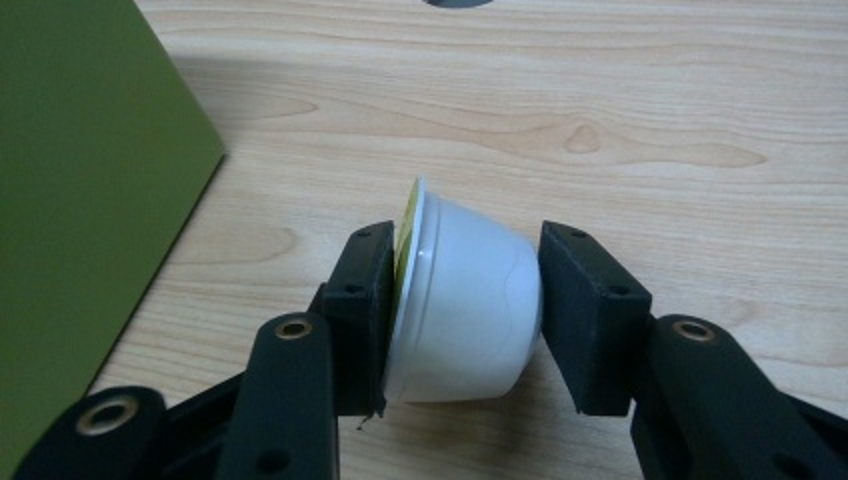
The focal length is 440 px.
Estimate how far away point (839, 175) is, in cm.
13.8
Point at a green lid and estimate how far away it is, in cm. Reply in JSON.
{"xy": [81, 201], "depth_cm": 11.0}
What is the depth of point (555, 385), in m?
0.11
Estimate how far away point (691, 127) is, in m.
0.15
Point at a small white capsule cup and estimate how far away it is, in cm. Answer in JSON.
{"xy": [471, 313], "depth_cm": 7.8}
